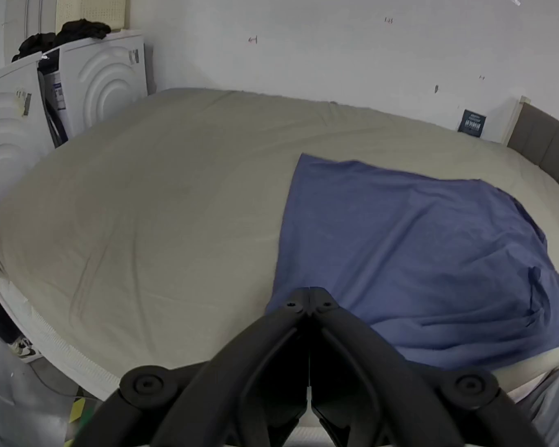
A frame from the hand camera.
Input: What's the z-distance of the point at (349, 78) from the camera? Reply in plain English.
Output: The distance between the camera and the point at (349, 78) comes out to 94.5 cm.
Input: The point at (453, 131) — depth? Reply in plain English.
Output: The estimated depth of the point at (453, 131) from the camera is 86.6 cm.
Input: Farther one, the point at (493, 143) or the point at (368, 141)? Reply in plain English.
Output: Given the point at (493, 143) and the point at (368, 141), the farther one from the lens is the point at (493, 143).
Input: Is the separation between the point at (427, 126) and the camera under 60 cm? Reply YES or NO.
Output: NO.
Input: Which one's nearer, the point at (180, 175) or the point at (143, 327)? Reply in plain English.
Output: Comparing the point at (180, 175) with the point at (143, 327), the nearer to the camera is the point at (143, 327).
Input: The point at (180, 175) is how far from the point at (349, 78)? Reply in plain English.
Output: A straight line from the point at (349, 78) to the point at (180, 175) would be 95.9 cm long.
